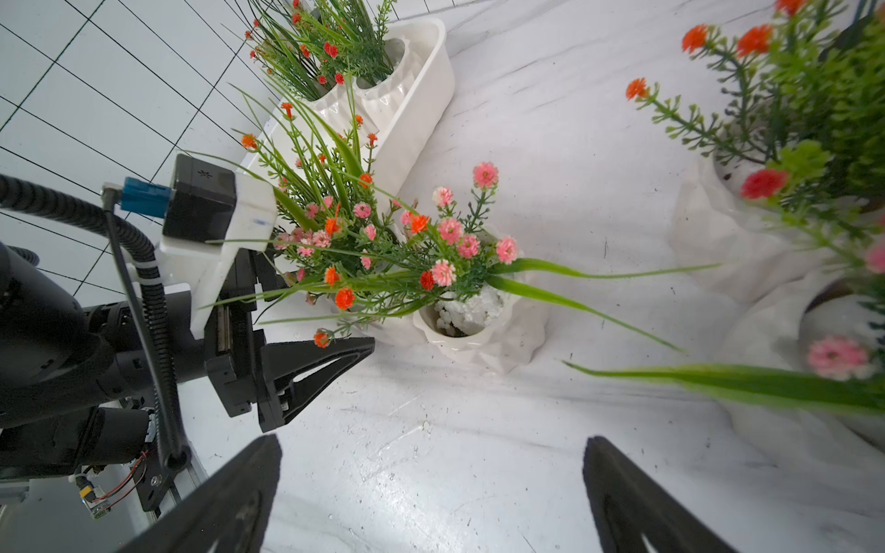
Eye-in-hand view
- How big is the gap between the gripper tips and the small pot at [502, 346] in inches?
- approx. 4.6 in
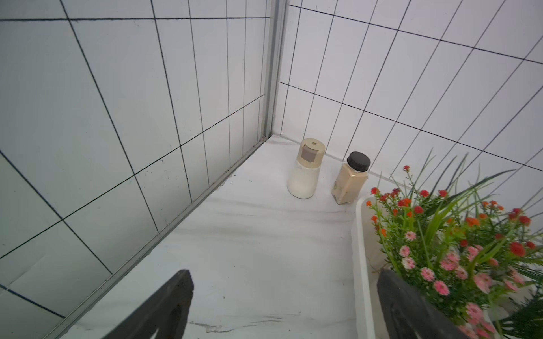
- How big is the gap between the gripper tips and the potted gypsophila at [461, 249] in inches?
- approx. 8.7 in
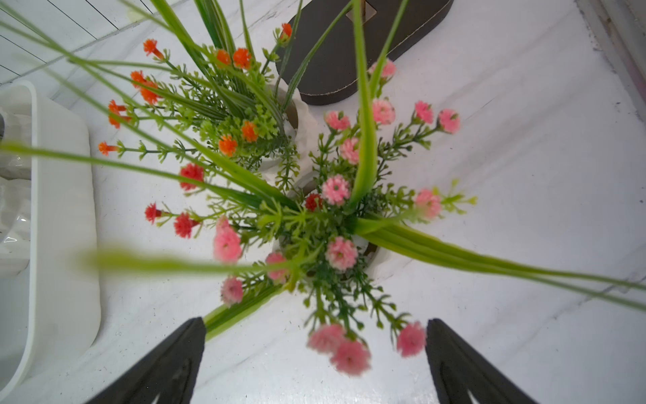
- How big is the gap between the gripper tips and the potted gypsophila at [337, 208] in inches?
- approx. 2.0 in
